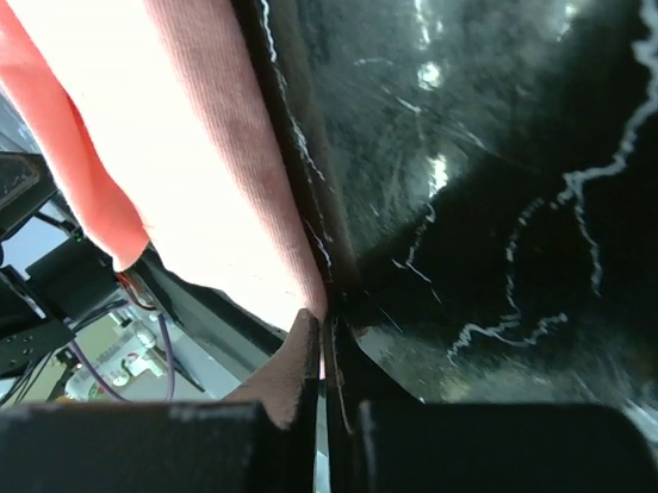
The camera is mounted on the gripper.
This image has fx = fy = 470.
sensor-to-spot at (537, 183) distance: 0.065 m
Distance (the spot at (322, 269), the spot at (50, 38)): 0.102 m
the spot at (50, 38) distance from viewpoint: 0.133 m
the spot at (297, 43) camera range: 0.080 m
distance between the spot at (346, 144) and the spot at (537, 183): 0.037 m
